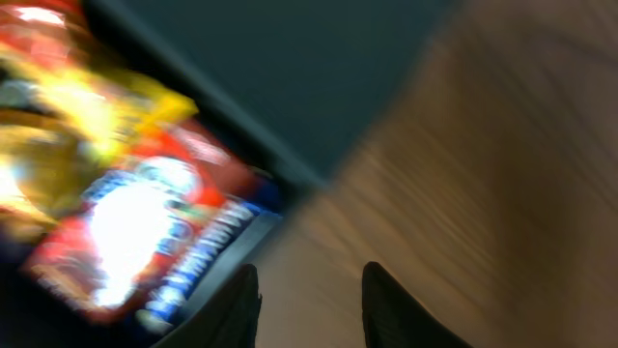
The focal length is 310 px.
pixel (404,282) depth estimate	26.4 centimetres
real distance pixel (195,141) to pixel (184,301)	11.6 centimetres
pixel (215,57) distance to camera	16.7 centimetres
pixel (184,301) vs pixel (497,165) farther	pixel (497,165)
